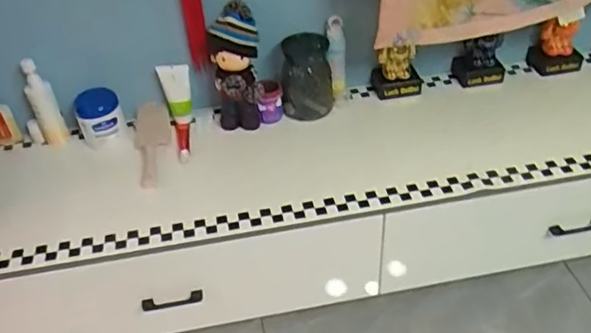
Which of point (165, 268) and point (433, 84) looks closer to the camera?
point (165, 268)

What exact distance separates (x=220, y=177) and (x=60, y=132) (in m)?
0.372

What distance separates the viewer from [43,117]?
3.841ft

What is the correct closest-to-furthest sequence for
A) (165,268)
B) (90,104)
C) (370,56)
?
(165,268)
(90,104)
(370,56)

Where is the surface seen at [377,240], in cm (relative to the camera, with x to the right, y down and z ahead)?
(15.7, 14.2, 108.2)

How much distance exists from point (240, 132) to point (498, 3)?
1.880ft

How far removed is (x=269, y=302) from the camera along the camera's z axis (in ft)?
3.708

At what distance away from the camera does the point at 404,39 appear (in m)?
1.079

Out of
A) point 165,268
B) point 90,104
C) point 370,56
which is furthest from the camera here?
point 370,56

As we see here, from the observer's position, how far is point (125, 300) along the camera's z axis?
3.409 ft

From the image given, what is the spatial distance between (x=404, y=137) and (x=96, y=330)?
770mm

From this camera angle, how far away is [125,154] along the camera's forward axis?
1.182 metres

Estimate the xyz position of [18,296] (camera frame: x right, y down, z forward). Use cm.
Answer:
(-48.6, 22.9, 98.7)

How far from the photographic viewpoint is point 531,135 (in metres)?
1.276

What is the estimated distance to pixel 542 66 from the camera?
53.34 inches

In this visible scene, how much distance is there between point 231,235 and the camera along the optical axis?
1.005 meters

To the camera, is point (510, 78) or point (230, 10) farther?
point (510, 78)

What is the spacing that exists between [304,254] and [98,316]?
1.315 feet

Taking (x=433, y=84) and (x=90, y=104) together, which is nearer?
(x=90, y=104)

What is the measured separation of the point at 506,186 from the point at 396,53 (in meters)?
0.380

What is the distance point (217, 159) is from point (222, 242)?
0.728 ft

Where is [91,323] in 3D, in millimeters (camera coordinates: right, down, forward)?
(-383, 296, 1059)

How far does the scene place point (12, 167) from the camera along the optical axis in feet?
3.828
